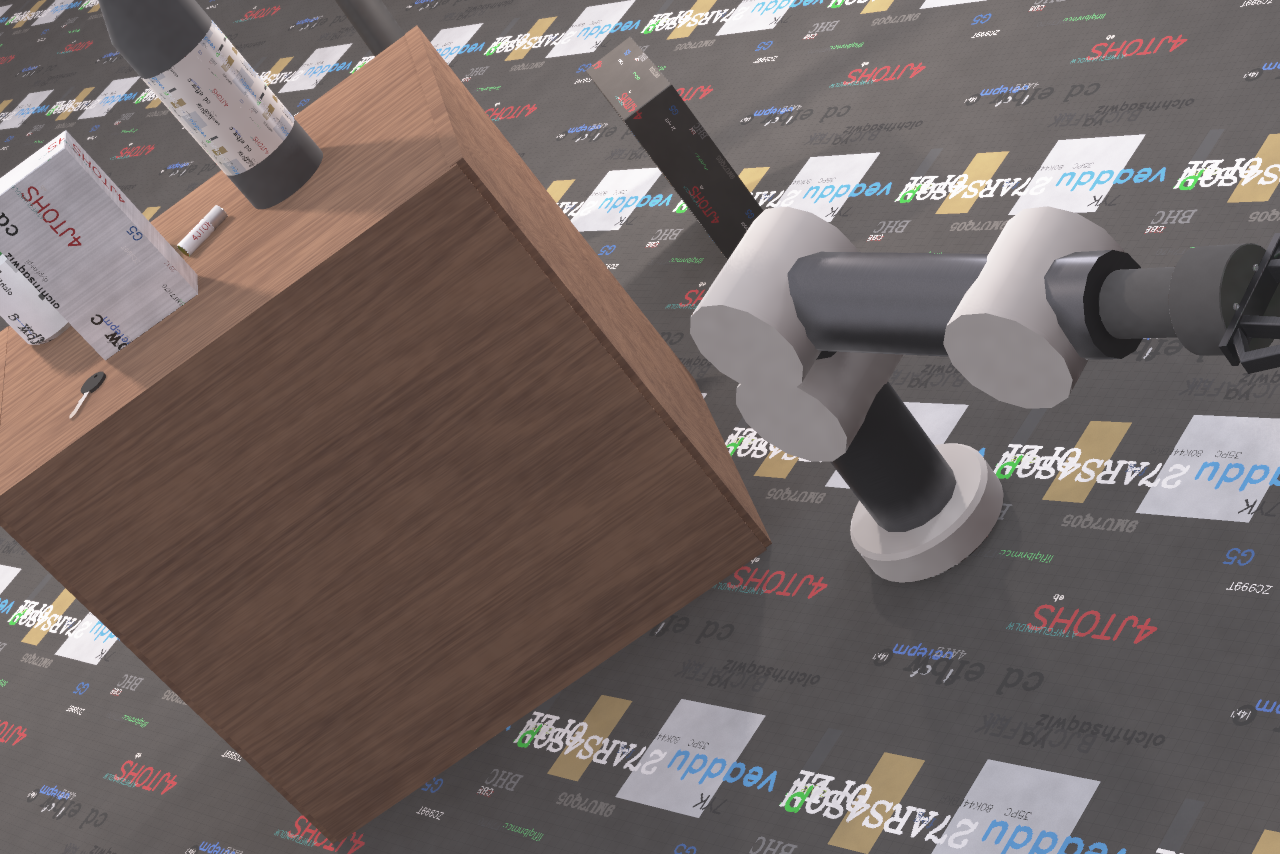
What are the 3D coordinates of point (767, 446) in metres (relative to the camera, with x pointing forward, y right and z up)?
(2.187, 0.119, -0.018)

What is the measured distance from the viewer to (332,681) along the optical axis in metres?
2.048

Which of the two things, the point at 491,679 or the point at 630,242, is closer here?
the point at 491,679

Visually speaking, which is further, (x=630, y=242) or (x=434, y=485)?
(x=630, y=242)

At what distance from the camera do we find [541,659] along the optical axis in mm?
2080

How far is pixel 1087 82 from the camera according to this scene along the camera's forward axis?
231.7 centimetres

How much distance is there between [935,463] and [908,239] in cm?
45.3

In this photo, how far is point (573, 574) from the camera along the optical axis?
204.4 centimetres

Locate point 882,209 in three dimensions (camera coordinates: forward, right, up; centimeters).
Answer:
(237.1, 24.4, 21.9)

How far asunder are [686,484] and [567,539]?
0.113 metres

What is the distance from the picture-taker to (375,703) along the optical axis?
6.784ft

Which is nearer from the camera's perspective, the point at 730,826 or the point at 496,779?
the point at 730,826

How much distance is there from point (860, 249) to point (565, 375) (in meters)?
0.500

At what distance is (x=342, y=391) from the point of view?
75.44 inches

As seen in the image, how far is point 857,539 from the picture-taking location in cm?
194.6

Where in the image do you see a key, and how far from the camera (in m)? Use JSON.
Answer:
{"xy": [87, 390], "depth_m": 1.944}

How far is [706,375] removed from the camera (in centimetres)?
234.0

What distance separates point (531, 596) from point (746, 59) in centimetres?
97.9
